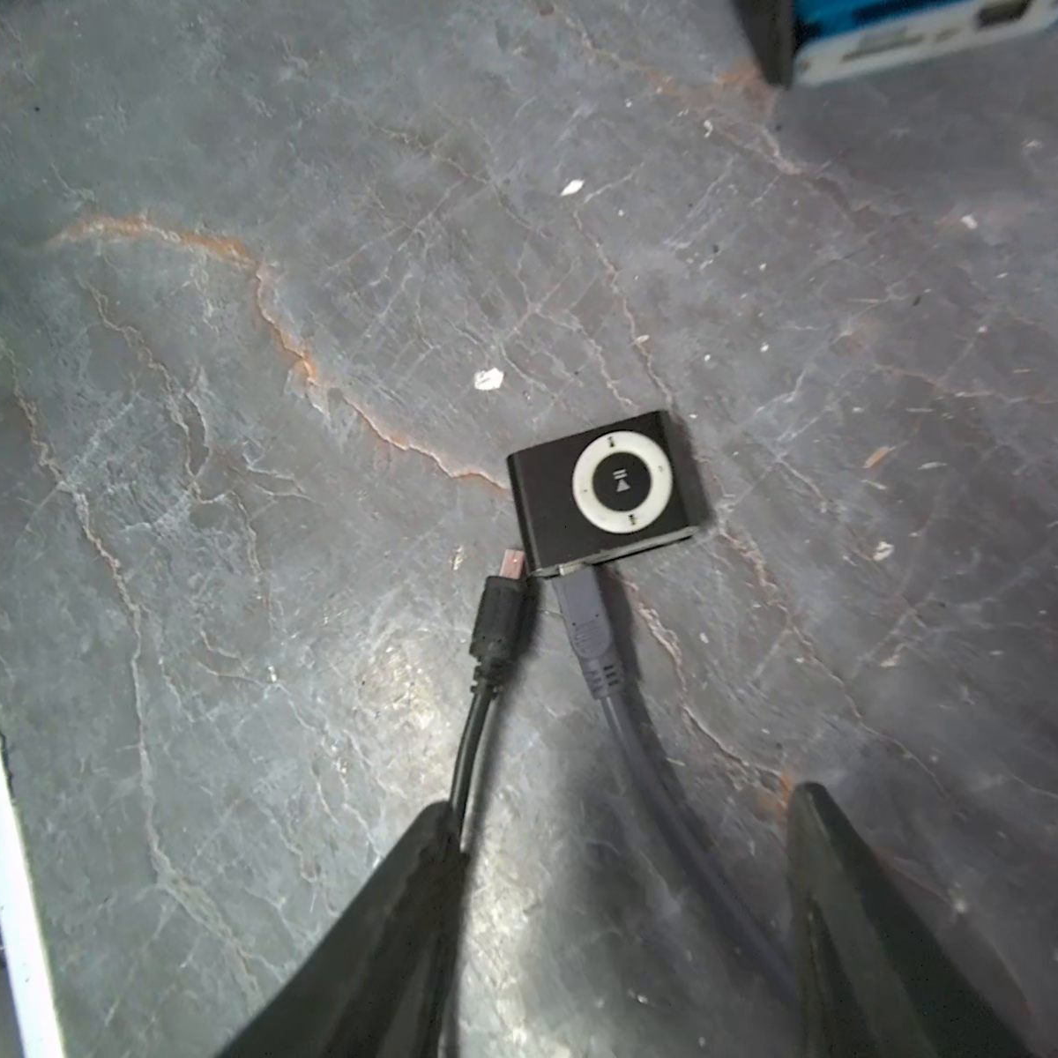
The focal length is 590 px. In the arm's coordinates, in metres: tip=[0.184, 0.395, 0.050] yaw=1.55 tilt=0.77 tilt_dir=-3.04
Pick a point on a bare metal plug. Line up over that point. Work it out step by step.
Bare metal plug: at (499, 613)
Spot straight below the gripper: (634, 812)
Offset right in the image ~ -0.030 m
Offset up in the image ~ 0.039 m
Image right, in the arm's axes = (cos(yaw), sin(yaw)) = (cos(1.55), sin(1.55)) = (0.021, 1.000)
Image up, in the arm's axes = (-sin(yaw), cos(yaw)) = (-1.000, 0.021)
Move = offset right * image right + offset up * image up = -0.030 * (0.021, 1.000) + 0.039 * (-1.000, 0.021) = (-0.040, -0.029) m
Target = tip + move = (0.184, 0.395) + (-0.040, -0.029) = (0.144, 0.366) m
Distance to move = sqrt((-0.040)**2 + (-0.029)**2) = 0.049 m
Lined up already (within 0.02 m)? 0.049 >= 0.02, so no
